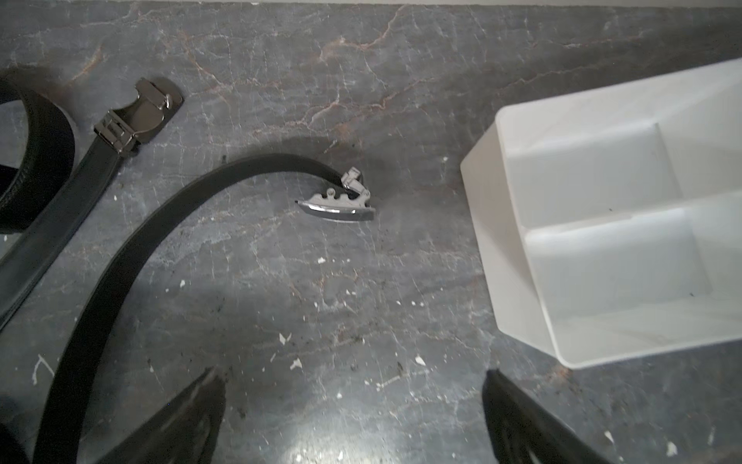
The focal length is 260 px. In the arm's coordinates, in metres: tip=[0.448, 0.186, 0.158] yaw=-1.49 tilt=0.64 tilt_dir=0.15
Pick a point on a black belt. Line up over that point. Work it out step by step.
Black belt: pixel (130, 126)
Where the gripper would land: (371, 322)
Error right in the picture: about -0.243 m
Error up in the picture: about 0.175 m
Picture right, in the arm's axes = (cos(yaw), sin(yaw)) = (cos(-1.49), sin(-1.49)) = (0.081, -0.997)
Picture up, in the arm's axes = (-sin(yaw), cos(yaw)) = (0.997, 0.081)
Move = error right * picture right + error up * picture up = -0.243 * (0.081, -0.997) + 0.175 * (0.997, 0.081) = (0.155, 0.256) m
New position = tip + move = (0.448, 0.186) + (0.155, 0.256) = (0.603, 0.442) m
Length of the move = sqrt(0.155^2 + 0.256^2) = 0.299 m
Lined up before the move (within 0.02 m)? 0.299 >= 0.02, so no
